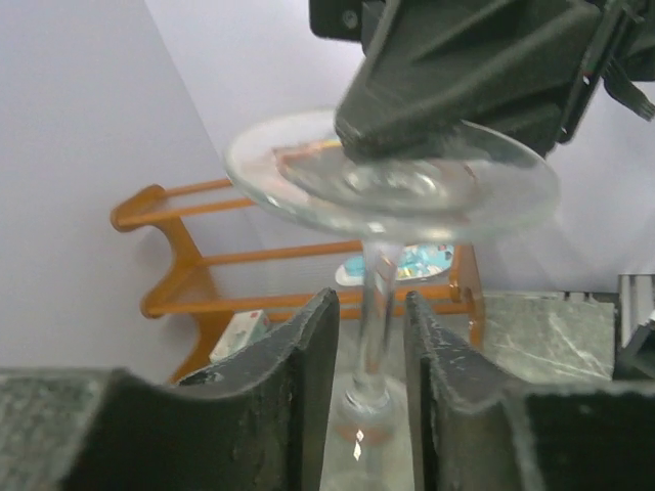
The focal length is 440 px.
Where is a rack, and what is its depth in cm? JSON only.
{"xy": [210, 286], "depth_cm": 76.9}
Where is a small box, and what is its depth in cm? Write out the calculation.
Position in the image: (247, 329)
Endpoints: (216, 344), (265, 315)
Size in the image = √((265 - 216)² + (344 - 315)²) = 57 px
Physical size ≈ 9.3 cm
Distance from the camera = focal length × physical size / size in the image = 440 × 9.3 / 57 = 71.8 cm
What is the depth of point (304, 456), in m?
0.088
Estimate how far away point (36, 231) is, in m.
0.598
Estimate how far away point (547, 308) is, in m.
0.675
